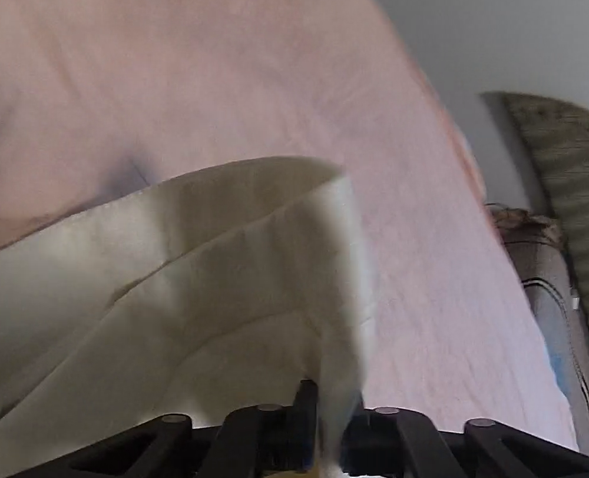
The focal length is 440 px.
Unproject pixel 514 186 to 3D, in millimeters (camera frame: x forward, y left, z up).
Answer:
(1226, -666, 175)

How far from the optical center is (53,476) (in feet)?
0.204

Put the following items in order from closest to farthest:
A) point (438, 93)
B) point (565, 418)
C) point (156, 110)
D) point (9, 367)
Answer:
point (9, 367)
point (156, 110)
point (565, 418)
point (438, 93)

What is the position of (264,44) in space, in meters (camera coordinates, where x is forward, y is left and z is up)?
(0.268, 0.021, 0.127)

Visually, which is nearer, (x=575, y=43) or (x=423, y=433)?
(x=423, y=433)

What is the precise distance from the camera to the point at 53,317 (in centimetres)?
13.3

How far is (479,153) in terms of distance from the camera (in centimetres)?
124.0

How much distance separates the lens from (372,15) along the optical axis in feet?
1.366

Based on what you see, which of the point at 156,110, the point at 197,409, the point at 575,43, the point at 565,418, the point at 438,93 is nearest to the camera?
the point at 197,409

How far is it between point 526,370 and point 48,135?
558mm

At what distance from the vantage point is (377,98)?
0.362m

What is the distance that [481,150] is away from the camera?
1.231 m

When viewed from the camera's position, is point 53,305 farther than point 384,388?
No

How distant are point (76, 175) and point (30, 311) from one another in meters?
0.055

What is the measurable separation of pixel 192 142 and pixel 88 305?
95 millimetres

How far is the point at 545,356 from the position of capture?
584 mm

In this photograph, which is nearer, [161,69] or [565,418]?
[161,69]

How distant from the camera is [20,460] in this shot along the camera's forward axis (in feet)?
0.344

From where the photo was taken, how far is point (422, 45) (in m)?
1.181

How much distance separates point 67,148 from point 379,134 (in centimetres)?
25.0

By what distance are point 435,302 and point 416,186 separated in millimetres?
101

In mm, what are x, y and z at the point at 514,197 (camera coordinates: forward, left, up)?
(1237, -671, 141)

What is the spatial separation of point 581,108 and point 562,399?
841 millimetres
